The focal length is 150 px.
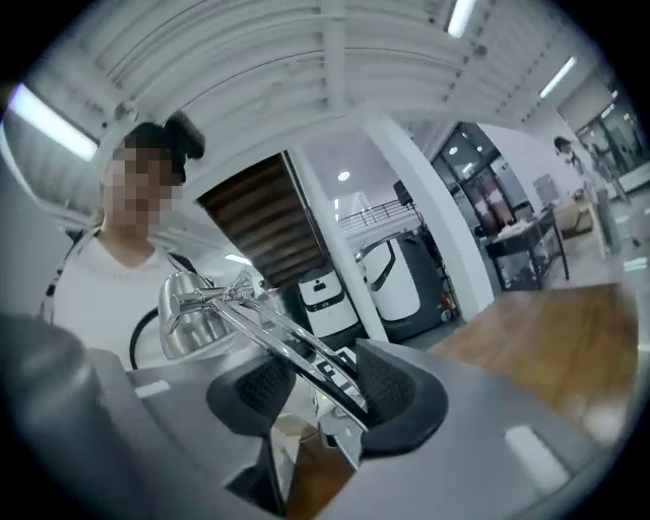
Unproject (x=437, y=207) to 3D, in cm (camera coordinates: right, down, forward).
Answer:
(88.3, -42.3, 102.3)

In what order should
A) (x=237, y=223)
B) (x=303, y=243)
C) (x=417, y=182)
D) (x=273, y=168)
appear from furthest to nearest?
(x=303, y=243) > (x=237, y=223) > (x=273, y=168) > (x=417, y=182)

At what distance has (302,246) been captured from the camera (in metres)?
2.832

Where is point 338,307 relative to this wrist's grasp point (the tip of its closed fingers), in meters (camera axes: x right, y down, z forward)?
(0.162, 0.505, 1.693)

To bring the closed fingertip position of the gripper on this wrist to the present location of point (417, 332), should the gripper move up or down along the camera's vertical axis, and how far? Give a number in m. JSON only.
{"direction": "down", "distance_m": 0.624}

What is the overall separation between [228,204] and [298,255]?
5.028 feet

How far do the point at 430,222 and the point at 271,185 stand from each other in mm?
1950

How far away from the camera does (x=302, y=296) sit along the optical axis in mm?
1989

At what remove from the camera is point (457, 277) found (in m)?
1.044

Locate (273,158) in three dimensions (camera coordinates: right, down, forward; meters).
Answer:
(-0.652, -1.280, 1.659)

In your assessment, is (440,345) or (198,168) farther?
(198,168)

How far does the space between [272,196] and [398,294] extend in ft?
6.660

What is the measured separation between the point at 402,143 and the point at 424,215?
2.313 feet

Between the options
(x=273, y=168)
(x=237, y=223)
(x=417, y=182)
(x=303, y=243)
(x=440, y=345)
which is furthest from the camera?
(x=303, y=243)

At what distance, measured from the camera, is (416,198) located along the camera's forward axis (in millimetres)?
1202

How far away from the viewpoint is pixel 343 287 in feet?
6.554

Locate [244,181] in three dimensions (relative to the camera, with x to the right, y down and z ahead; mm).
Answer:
(-1084, -1061, 1764)

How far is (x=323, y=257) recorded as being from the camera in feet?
9.893

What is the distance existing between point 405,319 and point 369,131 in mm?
2006

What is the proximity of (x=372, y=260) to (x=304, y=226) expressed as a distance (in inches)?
55.96

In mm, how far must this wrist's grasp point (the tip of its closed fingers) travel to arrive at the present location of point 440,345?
615

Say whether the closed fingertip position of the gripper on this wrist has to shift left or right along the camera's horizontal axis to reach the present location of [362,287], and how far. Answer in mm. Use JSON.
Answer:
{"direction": "right", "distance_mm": 295}

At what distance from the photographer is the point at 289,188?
6.608 feet

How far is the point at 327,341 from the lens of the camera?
1678mm

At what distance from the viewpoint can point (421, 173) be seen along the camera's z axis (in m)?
1.067

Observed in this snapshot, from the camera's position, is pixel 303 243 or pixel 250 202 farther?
pixel 303 243
